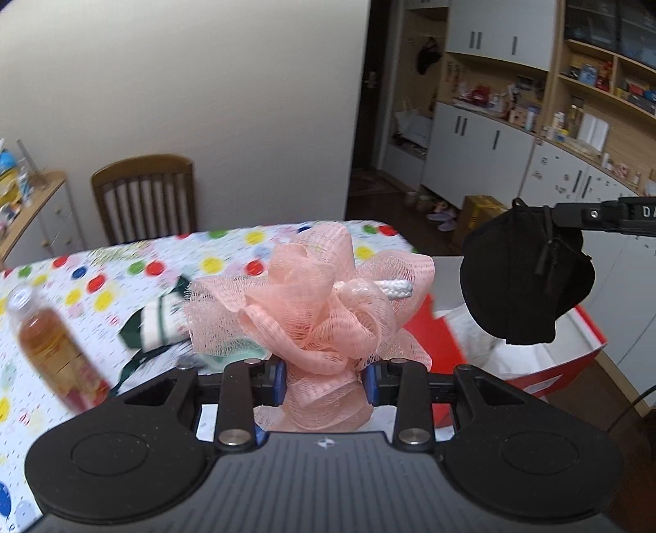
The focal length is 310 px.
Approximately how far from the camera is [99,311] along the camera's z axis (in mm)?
411

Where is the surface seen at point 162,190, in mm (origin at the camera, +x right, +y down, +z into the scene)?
(-643, -328, 1069)

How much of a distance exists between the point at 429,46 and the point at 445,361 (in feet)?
10.626

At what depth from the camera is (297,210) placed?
1.440 m

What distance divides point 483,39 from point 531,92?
539 millimetres

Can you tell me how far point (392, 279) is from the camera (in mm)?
137

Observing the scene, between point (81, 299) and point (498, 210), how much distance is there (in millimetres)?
2105

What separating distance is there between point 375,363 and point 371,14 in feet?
10.838

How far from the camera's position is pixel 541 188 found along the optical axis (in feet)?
5.055

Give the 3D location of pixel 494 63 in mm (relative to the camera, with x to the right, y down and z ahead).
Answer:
(1276, -1584, 1645)

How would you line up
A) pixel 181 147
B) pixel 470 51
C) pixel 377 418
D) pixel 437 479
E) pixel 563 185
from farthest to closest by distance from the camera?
pixel 470 51, pixel 563 185, pixel 181 147, pixel 377 418, pixel 437 479

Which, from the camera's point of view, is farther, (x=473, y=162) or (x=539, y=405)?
(x=473, y=162)

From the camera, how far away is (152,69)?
0.805 m

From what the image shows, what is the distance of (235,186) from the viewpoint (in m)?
1.241

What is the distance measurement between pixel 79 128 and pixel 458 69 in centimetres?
271.5

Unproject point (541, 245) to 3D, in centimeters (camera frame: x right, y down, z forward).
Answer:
(16.0, -2.0, 18.6)

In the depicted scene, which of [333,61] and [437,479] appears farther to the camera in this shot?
[333,61]

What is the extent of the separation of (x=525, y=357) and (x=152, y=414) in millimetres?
525

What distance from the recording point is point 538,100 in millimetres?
1600

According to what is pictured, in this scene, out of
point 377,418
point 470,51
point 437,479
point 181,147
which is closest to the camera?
point 437,479

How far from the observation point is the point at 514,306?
21.7 centimetres

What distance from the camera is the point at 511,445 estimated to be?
0.165ft

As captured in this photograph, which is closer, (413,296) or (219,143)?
(413,296)
